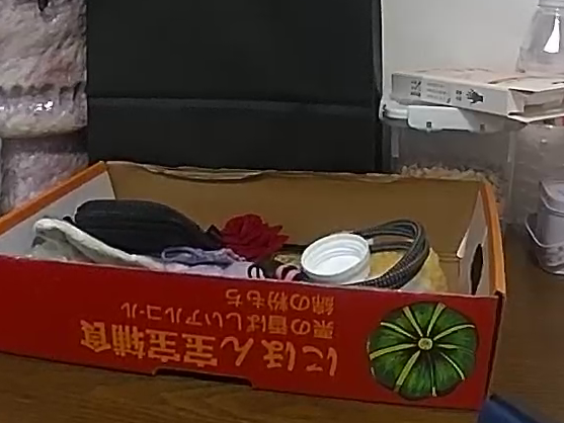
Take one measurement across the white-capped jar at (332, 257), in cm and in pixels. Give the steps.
True size ≈ 4.0 cm
Endpoints: (302, 257), (369, 257)
Size in the image = 369 - 302 = 67 px
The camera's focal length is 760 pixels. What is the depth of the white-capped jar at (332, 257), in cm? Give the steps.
Distance = focal length * true size / size in the image = 760 * 4.0 / 67 = 45.4 cm
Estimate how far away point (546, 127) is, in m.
0.61
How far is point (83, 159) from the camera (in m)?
0.71
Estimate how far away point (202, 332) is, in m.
0.42
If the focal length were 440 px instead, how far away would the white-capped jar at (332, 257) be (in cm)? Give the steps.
Distance = focal length * true size / size in the image = 440 * 4.0 / 67 = 26.3 cm
